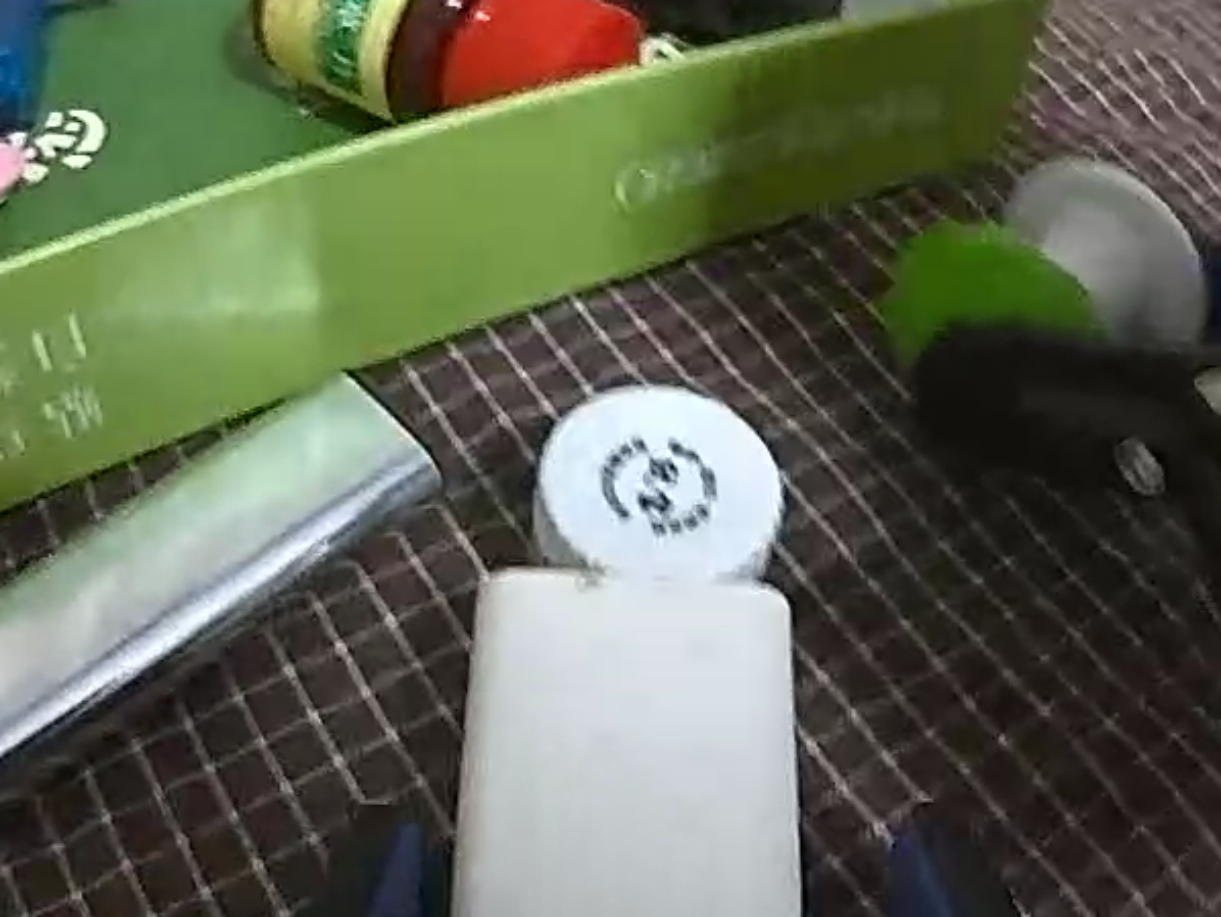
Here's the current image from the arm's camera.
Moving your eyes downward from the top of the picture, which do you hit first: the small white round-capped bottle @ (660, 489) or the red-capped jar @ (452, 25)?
the red-capped jar
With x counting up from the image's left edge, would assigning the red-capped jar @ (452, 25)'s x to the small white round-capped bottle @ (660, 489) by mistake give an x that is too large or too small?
too small
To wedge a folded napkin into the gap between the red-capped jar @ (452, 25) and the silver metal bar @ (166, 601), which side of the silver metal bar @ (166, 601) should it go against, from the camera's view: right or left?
right
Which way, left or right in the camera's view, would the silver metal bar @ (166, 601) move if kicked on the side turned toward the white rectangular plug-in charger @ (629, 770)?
left
